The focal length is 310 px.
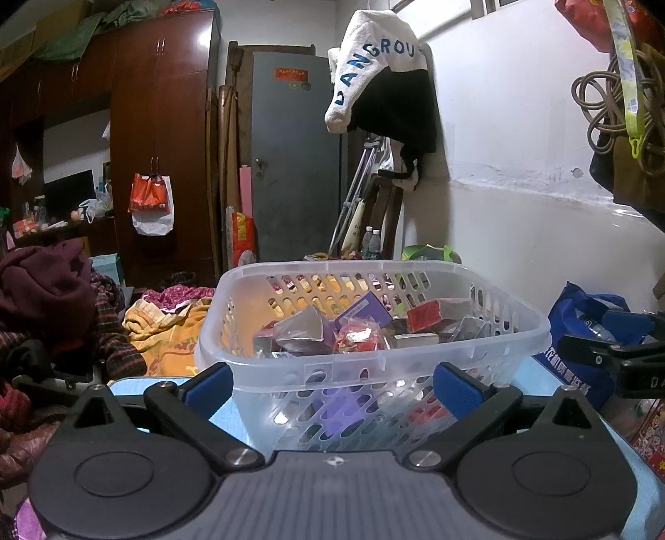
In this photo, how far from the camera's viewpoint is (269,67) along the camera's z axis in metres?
1.990

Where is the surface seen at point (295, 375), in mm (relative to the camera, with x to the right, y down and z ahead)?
(-20, 45, 169)

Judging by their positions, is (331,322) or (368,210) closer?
(331,322)

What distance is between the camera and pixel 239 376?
0.536 feet

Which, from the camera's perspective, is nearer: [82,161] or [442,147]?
[442,147]

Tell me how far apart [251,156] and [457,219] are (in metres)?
1.831

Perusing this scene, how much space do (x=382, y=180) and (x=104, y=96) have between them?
2.243 meters

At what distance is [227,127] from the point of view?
215.5 cm

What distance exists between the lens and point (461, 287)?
13.85 inches

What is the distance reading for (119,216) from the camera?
186.5 cm

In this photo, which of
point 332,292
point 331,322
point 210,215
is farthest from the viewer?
point 210,215

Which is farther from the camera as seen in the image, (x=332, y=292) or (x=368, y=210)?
(x=368, y=210)

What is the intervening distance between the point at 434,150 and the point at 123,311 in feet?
4.334

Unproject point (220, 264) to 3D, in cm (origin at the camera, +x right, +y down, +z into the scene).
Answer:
(-87.8, -23.5, 231.1)

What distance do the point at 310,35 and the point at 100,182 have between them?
7.566 feet

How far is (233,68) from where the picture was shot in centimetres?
206.6

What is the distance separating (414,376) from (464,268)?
215 mm

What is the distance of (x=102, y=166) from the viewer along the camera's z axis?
1.996m

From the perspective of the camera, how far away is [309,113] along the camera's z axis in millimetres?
2239

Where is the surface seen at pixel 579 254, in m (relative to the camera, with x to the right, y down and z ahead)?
(0.626, -0.101, 0.591)

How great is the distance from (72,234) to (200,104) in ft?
4.757

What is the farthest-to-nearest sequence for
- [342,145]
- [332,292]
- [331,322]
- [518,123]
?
[342,145], [518,123], [332,292], [331,322]

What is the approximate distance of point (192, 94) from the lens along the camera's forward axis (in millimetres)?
1687
